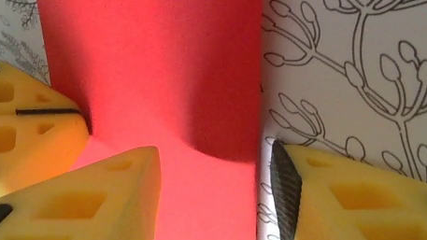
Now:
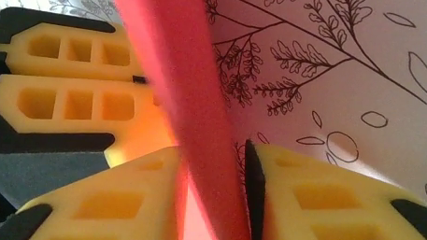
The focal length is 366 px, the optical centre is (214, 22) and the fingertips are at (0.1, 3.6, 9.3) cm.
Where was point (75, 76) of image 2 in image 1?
out of view
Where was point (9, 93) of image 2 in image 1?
out of view
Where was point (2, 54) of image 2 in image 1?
out of view
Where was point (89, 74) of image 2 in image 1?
out of view
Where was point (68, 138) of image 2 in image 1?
out of view
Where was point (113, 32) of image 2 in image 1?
out of view
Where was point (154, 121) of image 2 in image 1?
[37, 149]
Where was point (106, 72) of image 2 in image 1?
out of view
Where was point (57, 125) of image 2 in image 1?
out of view
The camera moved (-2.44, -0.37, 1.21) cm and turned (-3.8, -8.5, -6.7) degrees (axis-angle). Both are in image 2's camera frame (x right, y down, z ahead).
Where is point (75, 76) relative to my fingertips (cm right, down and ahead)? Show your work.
In image 1: out of view, so can't triangulate
Depth by eye ≈ 11.9 cm
Right of the camera = (x - centre x) × depth / focal length = (75 - 214) × 11.9 / 366 = -4.5 cm
Down from the camera = (y - centre y) × depth / focal length = (76 - 22) × 11.9 / 366 = 1.8 cm
From the fingertips = (right, down, depth) - fingertips = (-4.5, 1.8, 11.9) - (0.1, 3.6, 9.3) = (-4.6, -1.8, 2.6) cm
Would the fingertips close on that exact spot? no
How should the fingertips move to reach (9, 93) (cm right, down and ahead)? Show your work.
In image 1: out of view, so can't triangulate
Depth by eye ≈ 10.3 cm
Right of the camera = (x - centre x) × depth / focal length = (9 - 214) × 10.3 / 366 = -5.8 cm
Down from the camera = (y - centre y) × depth / focal length = (93 - 22) × 10.3 / 366 = 2.0 cm
From the fingertips = (right, down, depth) - fingertips = (-5.8, 2.0, 10.3) - (0.1, 3.6, 9.3) = (-5.9, -1.6, 1.0) cm
Would the fingertips close on that exact spot? no
